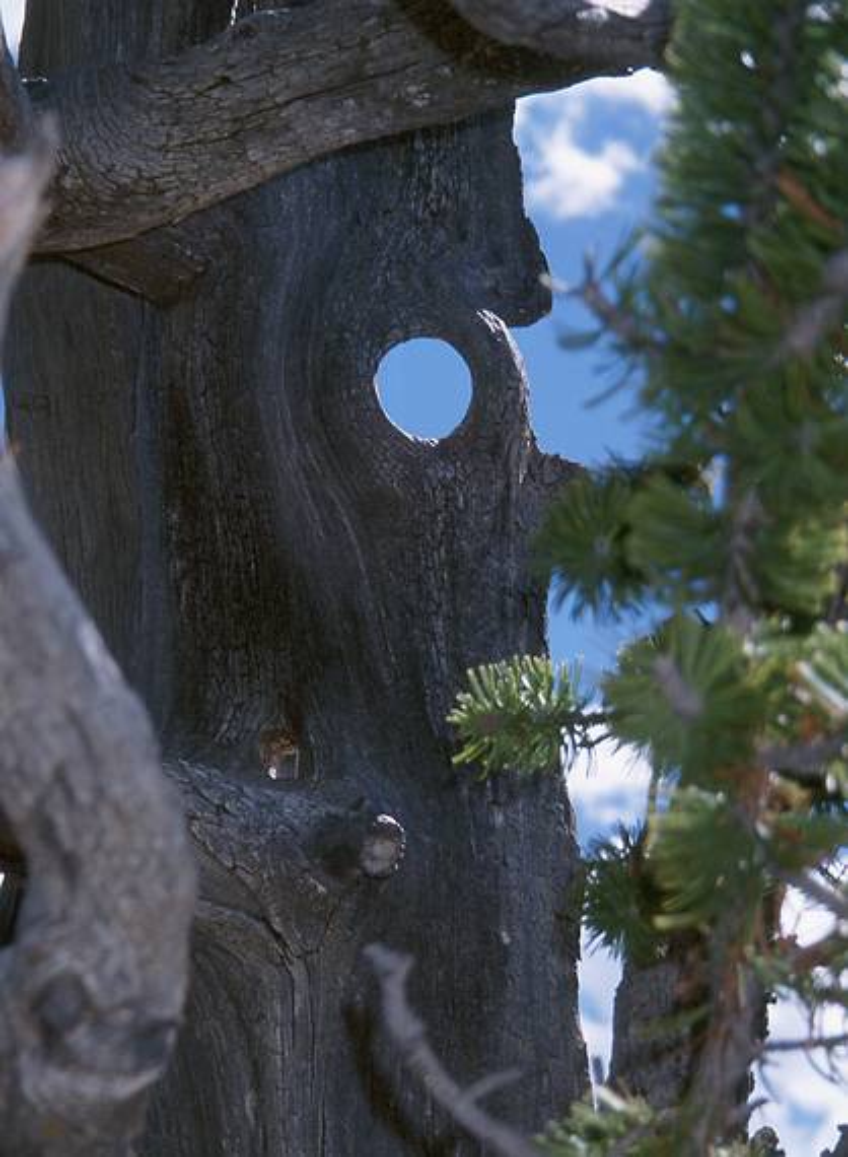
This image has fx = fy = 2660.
**distance camera the pine sprig near <522, 717>
(Unit: meters)**
2.02

**Let me check the distance from the pine tree branch near <433, 1066> to the pine sprig near <522, 717>. (Unit: meters)**
0.38

**Depth reading at the pine tree branch near <433, 1066>? (Unit: meters)**
1.72

**Relative to the camera, is the spot at <581, 512> nearer than the spot at <31, 764>?**
No

**Camera-to-spot at <745, 898> range? (Unit: meters)**
1.68

**How far from the spot at <745, 898> is the spot at <751, 234>? (Unit: meters)**
0.42

